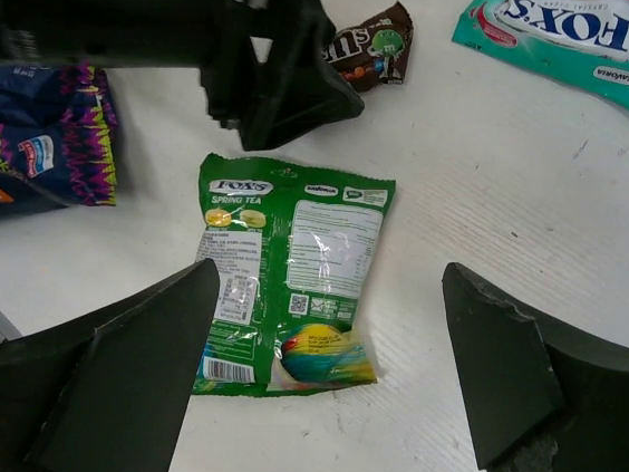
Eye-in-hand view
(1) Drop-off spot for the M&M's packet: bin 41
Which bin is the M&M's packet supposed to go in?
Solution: Bin 41
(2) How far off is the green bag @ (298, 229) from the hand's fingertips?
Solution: 12.8 centimetres
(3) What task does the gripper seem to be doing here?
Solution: It seems to be picking up or sorting packaged snacks and sweets.
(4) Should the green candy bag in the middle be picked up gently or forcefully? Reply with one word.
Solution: Gently
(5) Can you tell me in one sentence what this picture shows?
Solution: A robot gripper's dark fingers are seen over a whitish surface with a green Fox's Spring Tea candy bag, a colourful ball-like item in clear wrapping, a brown M&M's packet, a teal Fox's package and a dark blue patterned package.
